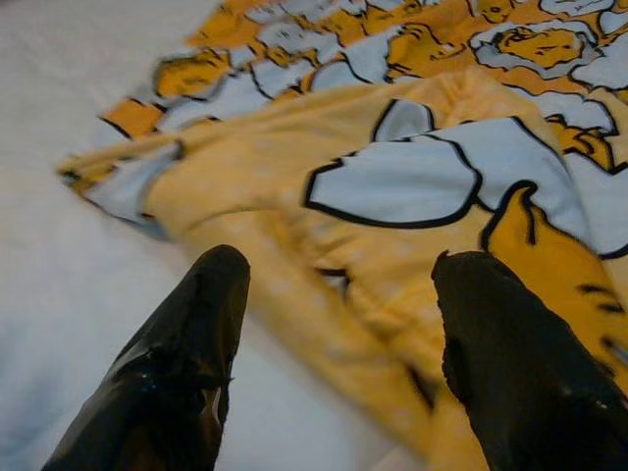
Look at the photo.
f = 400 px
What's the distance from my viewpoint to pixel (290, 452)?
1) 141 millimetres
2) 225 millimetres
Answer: 2
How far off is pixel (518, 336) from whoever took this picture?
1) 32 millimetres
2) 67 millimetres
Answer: 2
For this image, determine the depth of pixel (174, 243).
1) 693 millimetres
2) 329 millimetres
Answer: 2
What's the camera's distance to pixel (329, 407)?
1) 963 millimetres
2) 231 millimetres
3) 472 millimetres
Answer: 2
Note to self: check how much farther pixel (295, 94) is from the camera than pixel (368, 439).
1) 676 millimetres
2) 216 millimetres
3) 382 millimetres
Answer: 2
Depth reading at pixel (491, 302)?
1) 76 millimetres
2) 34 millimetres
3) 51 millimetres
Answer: 1
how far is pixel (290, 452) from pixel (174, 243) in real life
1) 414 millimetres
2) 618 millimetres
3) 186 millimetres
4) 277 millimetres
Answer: 3
